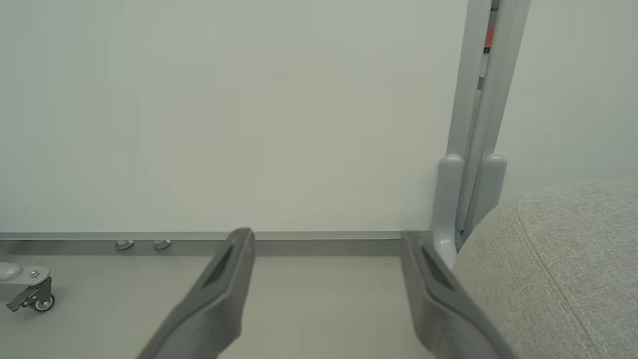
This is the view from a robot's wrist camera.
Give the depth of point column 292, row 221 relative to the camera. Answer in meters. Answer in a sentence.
Point column 292, row 221 appears at a camera distance of 0.660 m.

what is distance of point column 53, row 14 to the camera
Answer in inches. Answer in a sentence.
Point column 53, row 14 appears at a camera distance of 20.0 in.

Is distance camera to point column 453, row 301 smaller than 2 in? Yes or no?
no

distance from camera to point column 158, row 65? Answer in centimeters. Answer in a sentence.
The camera is separated from point column 158, row 65 by 53.8 cm.

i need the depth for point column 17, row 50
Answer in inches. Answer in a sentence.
Point column 17, row 50 sits 21.1 in from the camera.

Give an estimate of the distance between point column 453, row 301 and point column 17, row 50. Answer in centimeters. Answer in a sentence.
Point column 453, row 301 and point column 17, row 50 are 69.4 cm apart.

